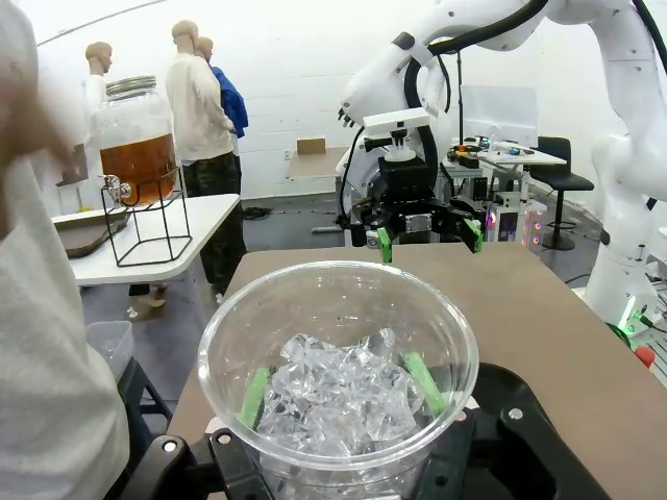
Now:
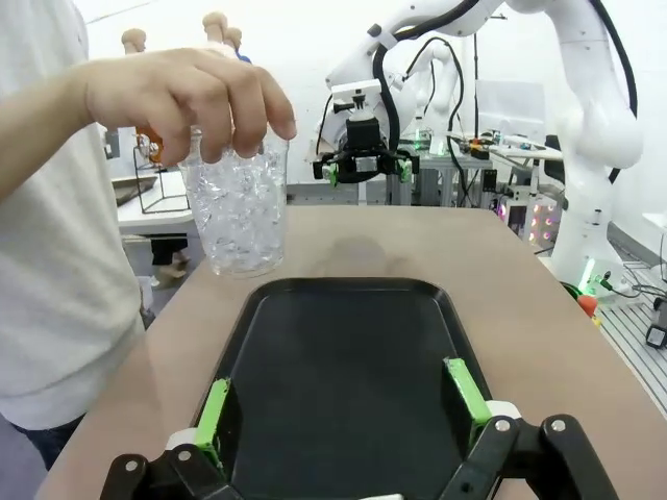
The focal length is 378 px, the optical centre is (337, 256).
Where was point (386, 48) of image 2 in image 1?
[419, 64]
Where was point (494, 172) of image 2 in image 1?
[484, 180]
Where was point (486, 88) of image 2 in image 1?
[472, 93]
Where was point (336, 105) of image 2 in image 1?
[368, 141]
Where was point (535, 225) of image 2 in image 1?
[525, 231]
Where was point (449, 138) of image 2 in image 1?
hidden
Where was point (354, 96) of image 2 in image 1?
[394, 130]
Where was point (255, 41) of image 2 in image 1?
[226, 50]
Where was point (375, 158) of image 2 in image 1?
[430, 215]
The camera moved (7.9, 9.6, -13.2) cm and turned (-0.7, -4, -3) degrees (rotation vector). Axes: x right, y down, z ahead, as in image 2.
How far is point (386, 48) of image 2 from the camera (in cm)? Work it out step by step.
Same point in image 1: (419, 64)
Lens distortion: too large to triangulate
Depth ≈ 60.2 cm
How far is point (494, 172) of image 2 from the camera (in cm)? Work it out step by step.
Same point in image 1: (484, 180)
Lens distortion: too large to triangulate
Depth ≈ 227.9 cm
